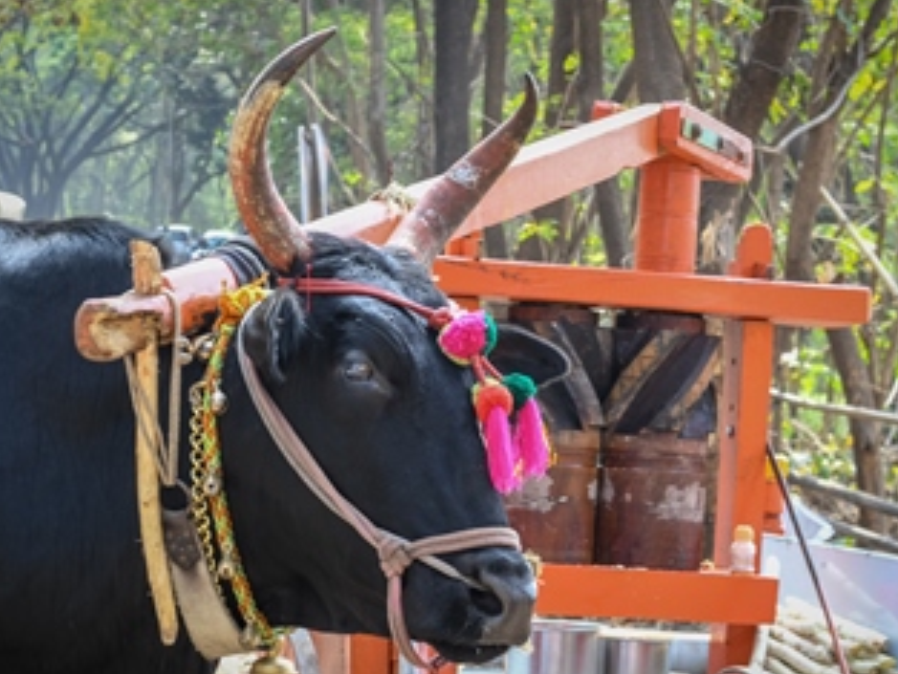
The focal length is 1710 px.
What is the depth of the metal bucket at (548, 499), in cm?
481.2
